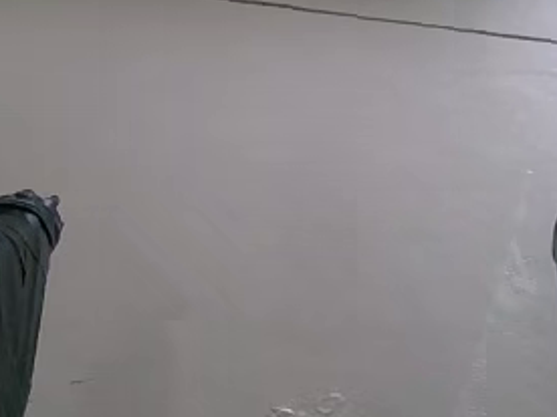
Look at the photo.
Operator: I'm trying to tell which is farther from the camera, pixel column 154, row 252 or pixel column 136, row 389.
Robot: pixel column 154, row 252
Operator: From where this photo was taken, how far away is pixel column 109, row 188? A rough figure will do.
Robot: 17 cm
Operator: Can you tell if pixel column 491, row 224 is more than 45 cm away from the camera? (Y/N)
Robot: N
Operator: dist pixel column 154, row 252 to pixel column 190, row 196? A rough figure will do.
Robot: 2 cm
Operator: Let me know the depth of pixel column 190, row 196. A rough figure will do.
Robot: 17 cm
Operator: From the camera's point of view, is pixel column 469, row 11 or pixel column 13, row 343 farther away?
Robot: pixel column 469, row 11
